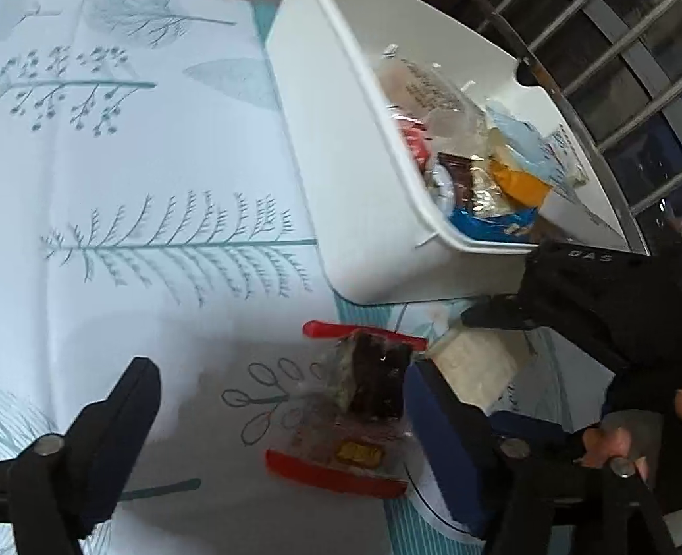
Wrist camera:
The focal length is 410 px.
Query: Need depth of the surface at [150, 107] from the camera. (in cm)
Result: Depth: 20.7 cm.
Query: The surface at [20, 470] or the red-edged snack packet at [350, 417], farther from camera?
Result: The farther one is the red-edged snack packet at [350, 417].
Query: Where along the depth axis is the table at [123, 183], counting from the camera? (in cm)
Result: It's roughly 17.8 cm from the lens.
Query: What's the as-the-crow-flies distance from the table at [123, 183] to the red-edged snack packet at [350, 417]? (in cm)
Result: That's roughly 16.6 cm.
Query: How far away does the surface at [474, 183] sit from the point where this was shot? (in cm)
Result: Maybe 26.4 cm.
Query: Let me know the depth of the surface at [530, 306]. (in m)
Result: Its depth is about 0.174 m.
